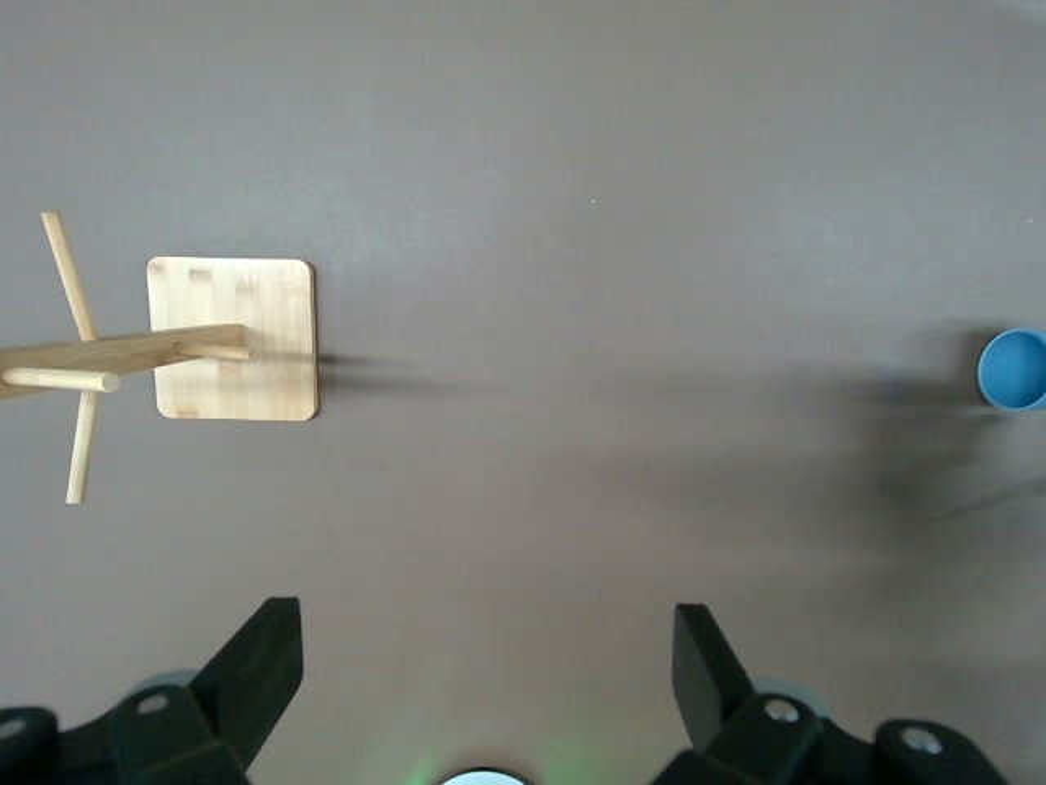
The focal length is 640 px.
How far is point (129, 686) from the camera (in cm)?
69.5
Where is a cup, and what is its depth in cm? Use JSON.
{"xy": [1014, 368], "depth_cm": 62.8}
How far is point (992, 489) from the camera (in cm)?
66.5
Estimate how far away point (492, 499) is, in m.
0.664
